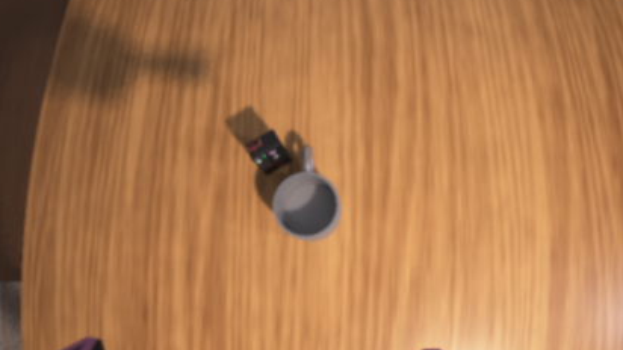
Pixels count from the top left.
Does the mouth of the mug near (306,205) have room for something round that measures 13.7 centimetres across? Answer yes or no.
no

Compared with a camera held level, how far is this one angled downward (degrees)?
around 76°

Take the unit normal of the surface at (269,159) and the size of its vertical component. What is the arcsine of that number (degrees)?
around 1°

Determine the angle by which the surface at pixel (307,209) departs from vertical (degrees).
around 90°

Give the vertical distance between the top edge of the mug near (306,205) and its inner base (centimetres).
around 5.3 centimetres

